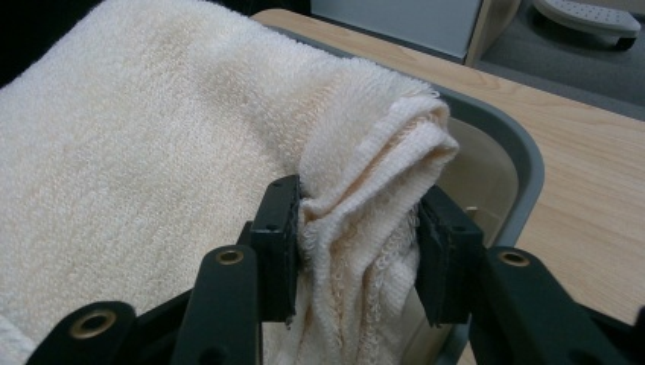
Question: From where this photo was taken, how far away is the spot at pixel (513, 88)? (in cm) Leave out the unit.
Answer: 29.3

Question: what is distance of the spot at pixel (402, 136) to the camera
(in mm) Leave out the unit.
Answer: 83

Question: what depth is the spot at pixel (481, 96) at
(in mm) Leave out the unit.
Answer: 289

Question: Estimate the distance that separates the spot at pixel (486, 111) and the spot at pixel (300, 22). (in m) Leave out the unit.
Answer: 0.315

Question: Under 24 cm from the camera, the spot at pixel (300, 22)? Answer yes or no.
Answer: No.

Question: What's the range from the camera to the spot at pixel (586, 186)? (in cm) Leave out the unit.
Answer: 22.3

